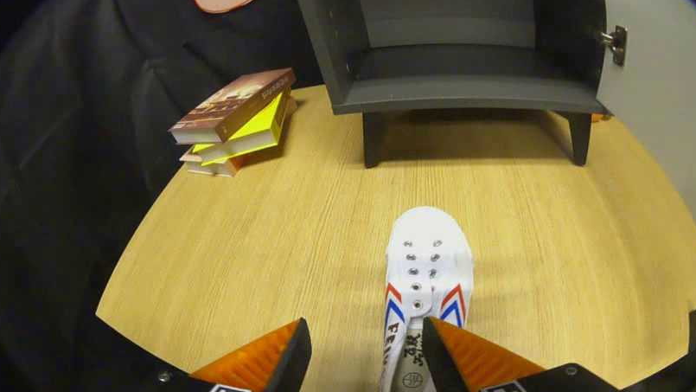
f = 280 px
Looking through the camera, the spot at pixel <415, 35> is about 46.5 centimetres away.
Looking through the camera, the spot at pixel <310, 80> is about 70.9 centimetres away.
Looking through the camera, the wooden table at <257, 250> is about 34.8 centimetres away.
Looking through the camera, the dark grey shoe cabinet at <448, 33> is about 44.6 centimetres away.
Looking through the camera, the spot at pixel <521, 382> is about 5.9 centimetres away.
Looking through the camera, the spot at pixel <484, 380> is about 7.2 centimetres away.
